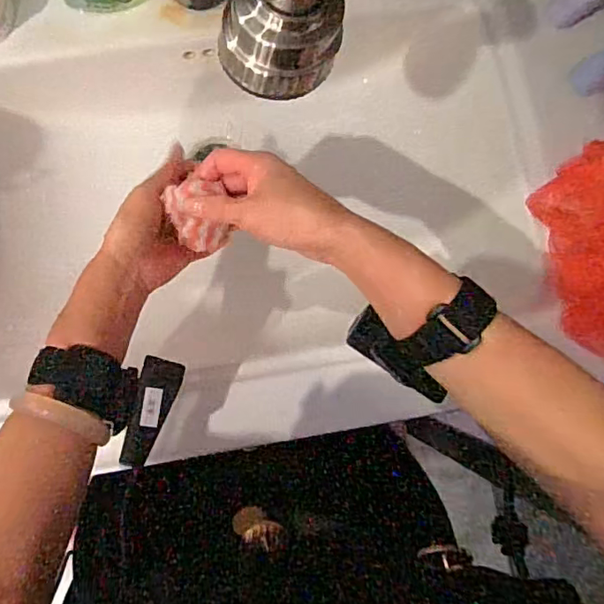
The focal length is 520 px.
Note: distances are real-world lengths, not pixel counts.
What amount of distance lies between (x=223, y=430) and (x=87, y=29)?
0.405 meters

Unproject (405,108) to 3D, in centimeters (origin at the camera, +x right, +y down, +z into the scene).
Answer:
(10.7, -20.8, 56.0)

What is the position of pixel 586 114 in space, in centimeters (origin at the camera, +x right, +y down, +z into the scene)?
(24.5, -16.8, 49.2)

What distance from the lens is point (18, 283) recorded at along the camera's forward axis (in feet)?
1.568

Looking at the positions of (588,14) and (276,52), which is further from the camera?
(588,14)

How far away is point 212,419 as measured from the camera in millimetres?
439

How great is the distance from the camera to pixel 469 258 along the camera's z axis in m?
0.549

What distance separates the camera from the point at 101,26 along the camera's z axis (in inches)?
18.56

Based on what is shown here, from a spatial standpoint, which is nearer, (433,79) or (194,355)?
(194,355)

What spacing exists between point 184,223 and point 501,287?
316mm

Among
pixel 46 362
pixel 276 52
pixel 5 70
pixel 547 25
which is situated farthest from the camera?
pixel 547 25

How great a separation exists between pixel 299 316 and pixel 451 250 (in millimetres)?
167

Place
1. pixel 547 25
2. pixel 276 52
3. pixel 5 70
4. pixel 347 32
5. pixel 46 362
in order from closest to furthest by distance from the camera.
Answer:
pixel 276 52 → pixel 46 362 → pixel 5 70 → pixel 547 25 → pixel 347 32

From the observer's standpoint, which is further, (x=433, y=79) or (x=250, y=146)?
(x=250, y=146)

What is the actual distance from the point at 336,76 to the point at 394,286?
0.348 m

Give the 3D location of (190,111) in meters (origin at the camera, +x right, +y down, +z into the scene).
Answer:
(-0.129, -0.219, 0.567)

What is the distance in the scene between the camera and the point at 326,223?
323mm

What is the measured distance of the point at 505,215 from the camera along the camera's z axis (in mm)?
519

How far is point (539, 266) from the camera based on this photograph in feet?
1.678

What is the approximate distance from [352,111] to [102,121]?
280 millimetres

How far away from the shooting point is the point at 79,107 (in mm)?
504

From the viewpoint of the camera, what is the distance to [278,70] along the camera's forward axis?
219 mm
